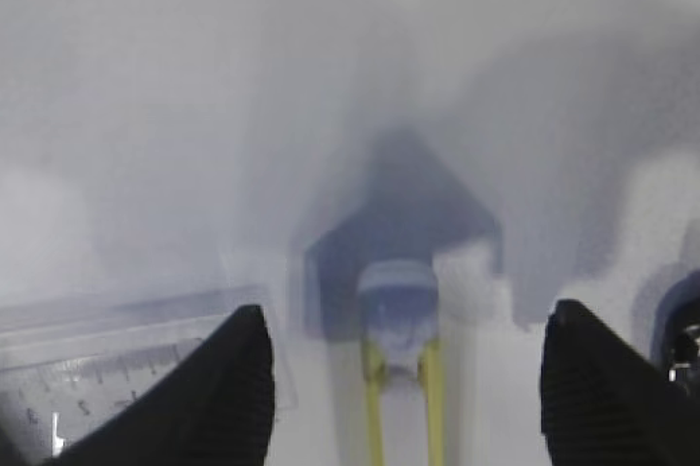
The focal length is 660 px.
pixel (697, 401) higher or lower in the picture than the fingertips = lower
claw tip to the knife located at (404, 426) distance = 2cm
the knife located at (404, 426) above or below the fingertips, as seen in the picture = below
